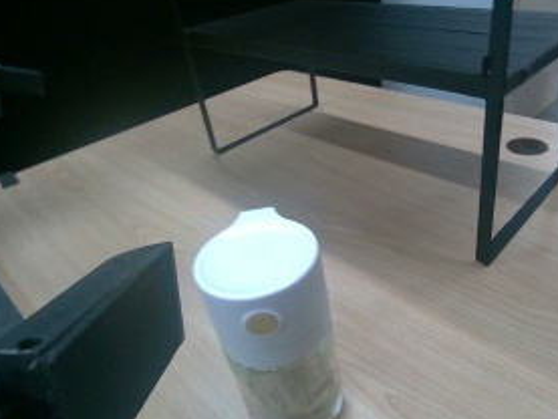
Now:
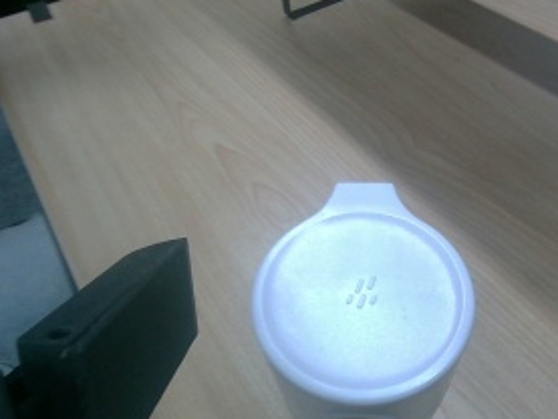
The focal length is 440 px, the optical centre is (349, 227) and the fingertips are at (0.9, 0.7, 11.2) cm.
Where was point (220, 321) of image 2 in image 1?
[182, 365]
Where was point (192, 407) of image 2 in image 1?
out of view
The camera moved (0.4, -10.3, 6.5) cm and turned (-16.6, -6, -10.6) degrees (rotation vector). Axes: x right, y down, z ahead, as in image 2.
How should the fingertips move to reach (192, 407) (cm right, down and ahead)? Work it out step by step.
Same point in image 1: out of view, so can't triangulate
Depth by eye ≈ 29.1 cm
Right of the camera ≈ -10.5 cm
Down from the camera ≈ 12.1 cm
Offset = (right, down, depth) - fingertips = (-10.5, 12.1, 29.1) - (0.9, 0.7, 11.2) = (-11.4, 11.4, 17.9) cm
Would closing now pinch that exact spot? no
